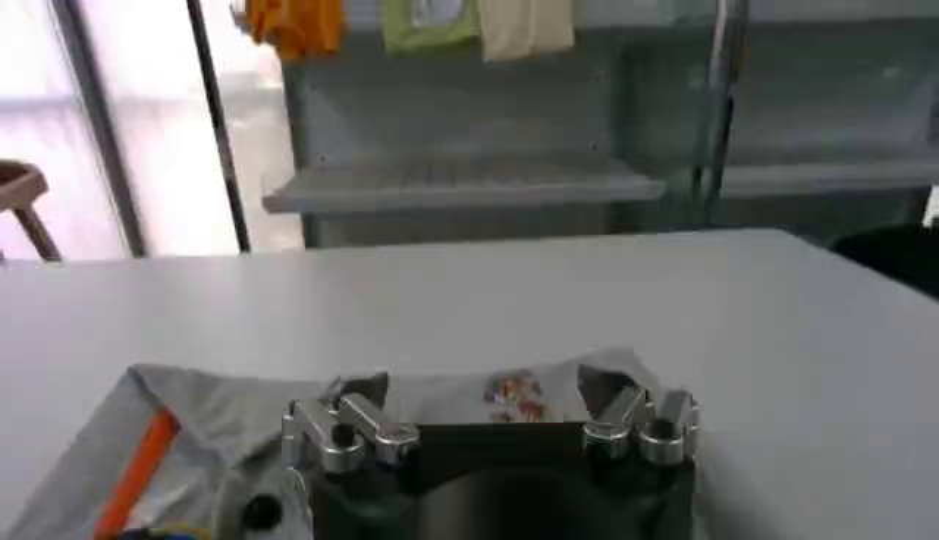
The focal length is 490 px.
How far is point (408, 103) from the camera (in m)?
1.36
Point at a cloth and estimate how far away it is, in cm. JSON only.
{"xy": [525, 27], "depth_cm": 96.3}
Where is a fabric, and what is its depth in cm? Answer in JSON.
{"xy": [408, 35], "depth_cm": 94.9}
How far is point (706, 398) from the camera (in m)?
0.29
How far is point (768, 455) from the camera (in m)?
0.25
